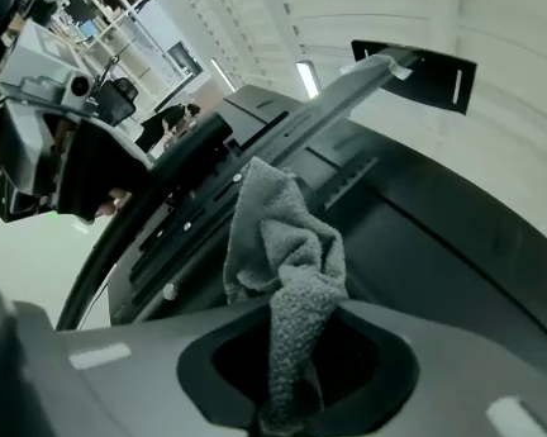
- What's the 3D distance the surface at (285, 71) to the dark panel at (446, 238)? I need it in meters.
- Close to 3.153 m.
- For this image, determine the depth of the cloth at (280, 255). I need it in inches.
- 4.4 in.
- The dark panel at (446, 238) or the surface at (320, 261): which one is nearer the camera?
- It looks like the surface at (320, 261) is nearer.
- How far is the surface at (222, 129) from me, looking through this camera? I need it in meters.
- The depth is 0.271 m.
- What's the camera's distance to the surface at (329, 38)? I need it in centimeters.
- Somewhere near 133.2 cm.
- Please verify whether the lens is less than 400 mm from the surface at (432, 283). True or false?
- True.
